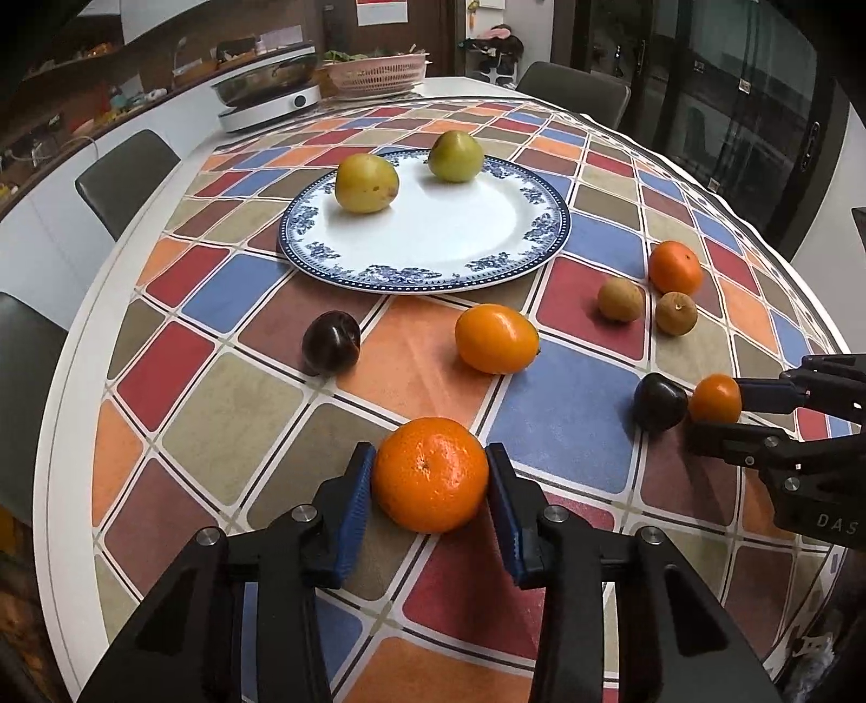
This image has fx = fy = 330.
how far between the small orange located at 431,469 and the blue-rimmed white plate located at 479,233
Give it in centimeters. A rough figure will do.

17 cm.

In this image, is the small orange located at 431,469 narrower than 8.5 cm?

Yes.

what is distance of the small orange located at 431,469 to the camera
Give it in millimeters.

94 mm.

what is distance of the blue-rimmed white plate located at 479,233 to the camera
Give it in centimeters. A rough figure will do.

21 cm.

